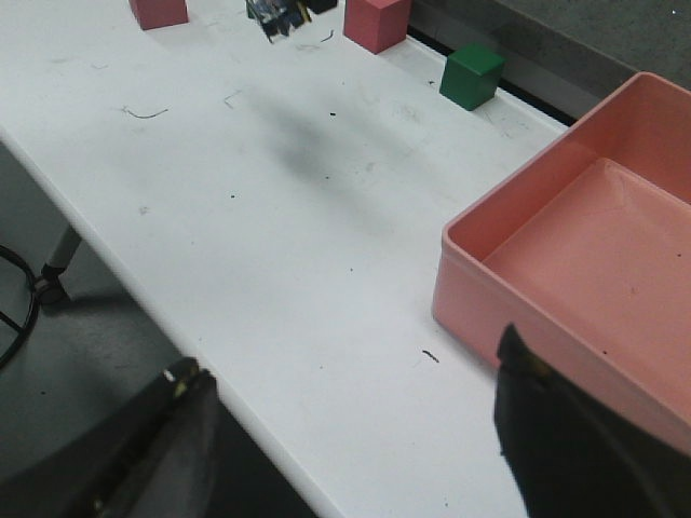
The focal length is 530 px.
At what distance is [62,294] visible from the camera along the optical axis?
1.239m

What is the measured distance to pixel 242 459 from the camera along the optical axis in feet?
3.488

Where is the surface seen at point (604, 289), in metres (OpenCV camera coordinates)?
(0.229, 0.038, 0.470)

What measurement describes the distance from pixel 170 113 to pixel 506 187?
0.371 metres

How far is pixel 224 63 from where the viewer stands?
647 mm

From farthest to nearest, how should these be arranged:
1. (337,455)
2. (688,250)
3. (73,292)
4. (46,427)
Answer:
1. (73,292)
2. (46,427)
3. (688,250)
4. (337,455)

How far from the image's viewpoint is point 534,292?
0.463 metres

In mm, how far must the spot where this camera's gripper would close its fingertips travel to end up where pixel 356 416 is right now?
290

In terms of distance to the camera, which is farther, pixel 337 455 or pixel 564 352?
pixel 337 455

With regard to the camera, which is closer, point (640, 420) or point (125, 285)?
point (640, 420)

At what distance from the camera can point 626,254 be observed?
49.5 cm

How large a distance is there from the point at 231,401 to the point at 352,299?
128 mm

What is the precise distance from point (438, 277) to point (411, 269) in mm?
78

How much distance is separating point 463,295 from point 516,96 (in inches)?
14.04

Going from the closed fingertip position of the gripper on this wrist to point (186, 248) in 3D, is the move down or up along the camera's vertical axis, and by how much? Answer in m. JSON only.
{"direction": "up", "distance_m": 0.030}

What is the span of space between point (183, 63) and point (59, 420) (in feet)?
2.692

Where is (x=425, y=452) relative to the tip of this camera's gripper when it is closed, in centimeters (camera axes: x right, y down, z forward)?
(5.6, 11.4, 26.1)

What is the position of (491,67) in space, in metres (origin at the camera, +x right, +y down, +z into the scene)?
(0.165, -0.197, 0.589)

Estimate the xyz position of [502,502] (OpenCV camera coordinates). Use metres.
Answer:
(0.108, 0.172, 0.361)

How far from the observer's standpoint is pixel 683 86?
1.703ft

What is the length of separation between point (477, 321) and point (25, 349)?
112.9 centimetres

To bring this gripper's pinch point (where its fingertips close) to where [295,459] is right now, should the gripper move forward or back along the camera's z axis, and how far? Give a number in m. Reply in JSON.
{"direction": "forward", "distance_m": 0.254}

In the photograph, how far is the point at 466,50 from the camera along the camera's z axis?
607mm

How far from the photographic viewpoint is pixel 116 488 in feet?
0.240

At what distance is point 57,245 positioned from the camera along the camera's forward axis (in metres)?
1.189

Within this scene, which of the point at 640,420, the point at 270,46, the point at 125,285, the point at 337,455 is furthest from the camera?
the point at 270,46
